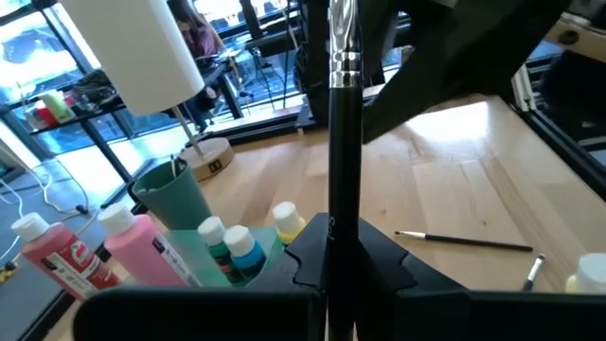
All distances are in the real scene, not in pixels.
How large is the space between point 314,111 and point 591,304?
671mm

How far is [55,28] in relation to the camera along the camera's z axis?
3.361m

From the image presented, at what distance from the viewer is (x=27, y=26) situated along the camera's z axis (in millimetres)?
3347

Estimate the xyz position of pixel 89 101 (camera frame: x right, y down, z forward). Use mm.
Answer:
(-1646, -546, 2308)

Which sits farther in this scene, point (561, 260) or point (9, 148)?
point (9, 148)

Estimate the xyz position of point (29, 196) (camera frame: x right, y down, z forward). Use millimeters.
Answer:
(-3135, 261, 3442)

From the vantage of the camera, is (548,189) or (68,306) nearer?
(548,189)

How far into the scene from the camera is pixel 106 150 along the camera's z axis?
2.807 metres

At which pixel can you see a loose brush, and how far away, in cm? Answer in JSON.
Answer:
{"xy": [465, 241], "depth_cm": 34.4}

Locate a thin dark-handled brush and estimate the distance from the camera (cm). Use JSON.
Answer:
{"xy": [346, 142], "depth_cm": 7.5}

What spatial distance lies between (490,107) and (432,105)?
542 mm

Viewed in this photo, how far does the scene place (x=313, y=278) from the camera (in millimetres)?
62

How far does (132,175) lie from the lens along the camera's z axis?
3131mm

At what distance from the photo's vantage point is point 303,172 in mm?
571

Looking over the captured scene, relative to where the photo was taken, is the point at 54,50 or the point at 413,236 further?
the point at 54,50

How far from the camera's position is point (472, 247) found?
339 millimetres

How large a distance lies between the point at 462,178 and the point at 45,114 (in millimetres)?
2761

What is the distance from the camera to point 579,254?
297mm

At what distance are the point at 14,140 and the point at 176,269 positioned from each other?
16.352ft
